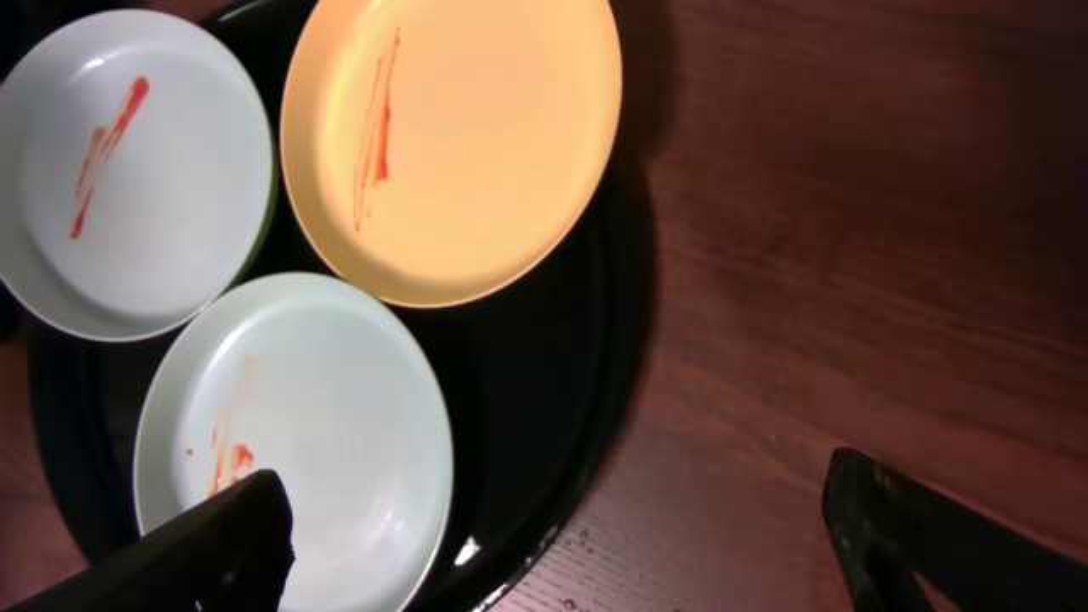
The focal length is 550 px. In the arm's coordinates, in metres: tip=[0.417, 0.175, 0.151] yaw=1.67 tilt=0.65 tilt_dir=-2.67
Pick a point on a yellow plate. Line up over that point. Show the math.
Yellow plate: at (453, 145)
Where the gripper would land: (634, 441)
Offset right in the picture ≈ -0.082 m
Offset up in the picture ≈ 0.141 m
Picture right, in the arm's axes = (cos(yaw), sin(yaw)) = (cos(1.67), sin(1.67)) = (-0.099, 0.995)
Picture up, in the arm's axes = (-sin(yaw), cos(yaw)) = (-0.995, -0.099)
Move = offset right × picture right + offset up × picture up = -0.082 × (-0.099, 0.995) + 0.141 × (-0.995, -0.099) = (-0.132, -0.096) m
New position = tip + move = (0.417, 0.175) + (-0.132, -0.096) = (0.285, 0.079) m
Distance to move = √((-0.132)² + (-0.096)²) = 0.163 m
Lined up already (within 0.02 m)? 0.163 ≥ 0.02, so no
